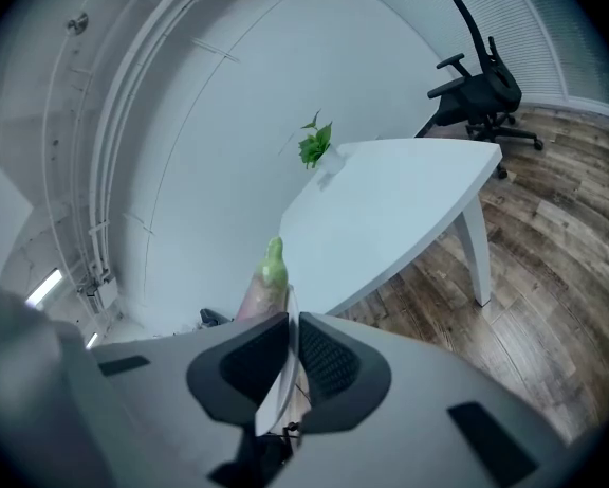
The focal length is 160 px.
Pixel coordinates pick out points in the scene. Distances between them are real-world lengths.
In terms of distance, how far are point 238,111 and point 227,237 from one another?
147.5 cm

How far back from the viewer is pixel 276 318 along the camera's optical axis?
0.098 m

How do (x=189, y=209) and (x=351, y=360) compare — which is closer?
(x=351, y=360)

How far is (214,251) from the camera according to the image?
2073 mm

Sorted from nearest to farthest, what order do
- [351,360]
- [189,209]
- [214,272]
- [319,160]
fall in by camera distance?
[351,360]
[319,160]
[189,209]
[214,272]

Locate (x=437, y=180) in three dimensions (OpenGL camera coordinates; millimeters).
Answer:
(212, 98, -203)

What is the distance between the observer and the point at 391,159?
34.4 centimetres

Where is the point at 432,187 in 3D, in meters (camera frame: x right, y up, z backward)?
(0.202, 0.085, -0.205)

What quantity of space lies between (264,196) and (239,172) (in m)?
0.383

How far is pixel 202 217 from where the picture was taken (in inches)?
70.66

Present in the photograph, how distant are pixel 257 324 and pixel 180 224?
243.8 cm

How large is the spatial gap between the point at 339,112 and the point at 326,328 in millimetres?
1774

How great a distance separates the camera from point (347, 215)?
1.267ft

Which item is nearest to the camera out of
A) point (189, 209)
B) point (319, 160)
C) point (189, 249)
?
point (319, 160)

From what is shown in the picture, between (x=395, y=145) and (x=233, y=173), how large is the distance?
5.363 ft

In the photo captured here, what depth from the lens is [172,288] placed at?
2501mm

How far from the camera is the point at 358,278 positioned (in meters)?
0.248

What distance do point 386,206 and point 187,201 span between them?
217.3 centimetres

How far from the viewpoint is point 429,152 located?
0.239 meters

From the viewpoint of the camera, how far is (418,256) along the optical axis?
2.964 feet

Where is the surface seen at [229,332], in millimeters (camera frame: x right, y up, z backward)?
(-37, -46, -71)

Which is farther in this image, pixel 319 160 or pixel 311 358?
pixel 319 160

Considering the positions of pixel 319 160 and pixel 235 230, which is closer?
pixel 319 160
